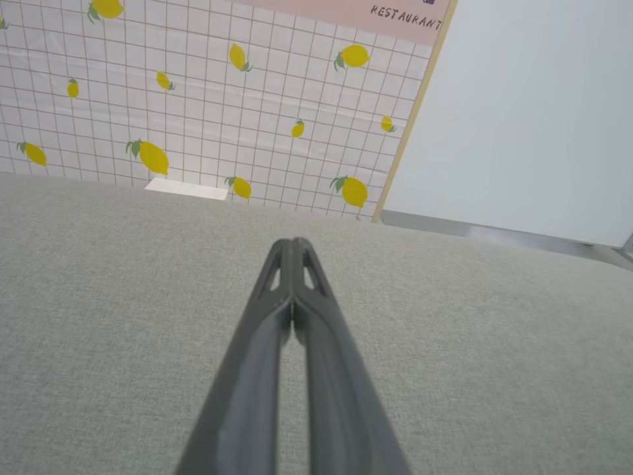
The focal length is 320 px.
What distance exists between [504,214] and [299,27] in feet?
3.234

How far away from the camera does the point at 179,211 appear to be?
0.371 meters

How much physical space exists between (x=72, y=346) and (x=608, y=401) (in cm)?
41.5

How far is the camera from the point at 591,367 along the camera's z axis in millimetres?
310

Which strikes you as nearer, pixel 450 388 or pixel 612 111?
pixel 450 388

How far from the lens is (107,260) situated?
26.7 centimetres

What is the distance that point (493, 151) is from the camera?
1104 millimetres

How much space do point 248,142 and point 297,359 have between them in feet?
2.386

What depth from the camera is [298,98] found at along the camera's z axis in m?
0.803

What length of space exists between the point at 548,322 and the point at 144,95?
0.905m

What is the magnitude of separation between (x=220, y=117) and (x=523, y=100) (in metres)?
0.915

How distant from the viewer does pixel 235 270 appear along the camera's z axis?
0.298 meters

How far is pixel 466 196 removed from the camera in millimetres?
1189

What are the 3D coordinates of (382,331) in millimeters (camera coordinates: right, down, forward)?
(55, 79, 280)

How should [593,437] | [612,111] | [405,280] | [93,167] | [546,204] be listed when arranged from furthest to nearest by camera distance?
[546,204] → [612,111] → [93,167] → [405,280] → [593,437]

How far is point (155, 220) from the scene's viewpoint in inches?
13.39

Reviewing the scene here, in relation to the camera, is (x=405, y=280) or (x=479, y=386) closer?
(x=479, y=386)

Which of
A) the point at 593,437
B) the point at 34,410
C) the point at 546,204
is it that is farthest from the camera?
the point at 546,204

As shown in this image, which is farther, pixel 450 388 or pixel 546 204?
pixel 546 204

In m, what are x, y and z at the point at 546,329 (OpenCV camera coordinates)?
(0.228, 0.091, 0.342)

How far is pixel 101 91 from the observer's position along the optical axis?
2.408 ft

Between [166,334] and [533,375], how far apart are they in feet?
0.969

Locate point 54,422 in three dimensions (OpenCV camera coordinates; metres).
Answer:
(-0.144, 0.104, 0.160)
